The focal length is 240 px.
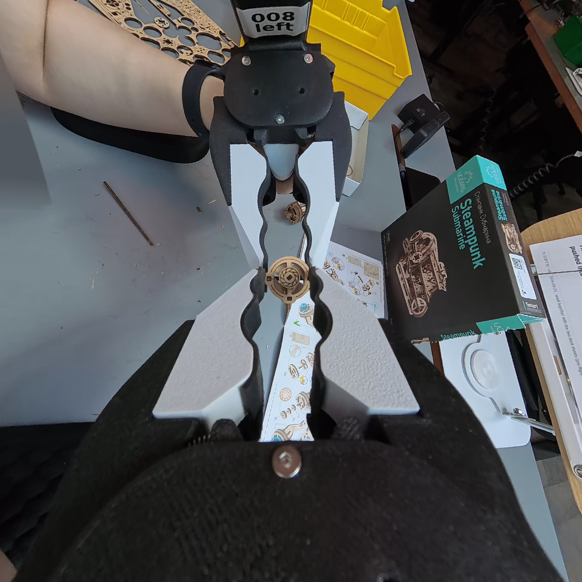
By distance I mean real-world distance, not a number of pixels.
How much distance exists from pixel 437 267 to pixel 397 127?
42.6cm

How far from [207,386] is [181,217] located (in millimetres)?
301

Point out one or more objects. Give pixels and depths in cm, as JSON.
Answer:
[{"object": "dark kit box", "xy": [453, 252], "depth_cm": 28.7}, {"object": "thin wooden stick", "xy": [127, 213], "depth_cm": 29.1}]

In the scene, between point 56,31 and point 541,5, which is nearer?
point 56,31

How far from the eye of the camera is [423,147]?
1.862ft

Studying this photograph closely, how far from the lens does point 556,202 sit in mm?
1959

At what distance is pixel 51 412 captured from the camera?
220 mm

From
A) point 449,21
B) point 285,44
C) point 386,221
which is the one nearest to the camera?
point 285,44

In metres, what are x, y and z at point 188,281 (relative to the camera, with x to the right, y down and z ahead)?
(-0.124, -0.011, 0.296)

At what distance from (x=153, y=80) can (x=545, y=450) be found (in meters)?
2.235

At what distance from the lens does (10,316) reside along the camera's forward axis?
231 mm

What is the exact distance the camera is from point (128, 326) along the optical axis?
261 millimetres

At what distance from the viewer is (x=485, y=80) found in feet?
8.565

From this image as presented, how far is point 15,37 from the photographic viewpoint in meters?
0.225

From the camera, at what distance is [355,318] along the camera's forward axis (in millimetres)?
95

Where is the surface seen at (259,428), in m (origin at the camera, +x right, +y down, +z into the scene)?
(-0.035, 0.153, 0.271)

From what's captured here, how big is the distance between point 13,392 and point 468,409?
0.334 metres

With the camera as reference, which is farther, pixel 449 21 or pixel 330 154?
pixel 449 21
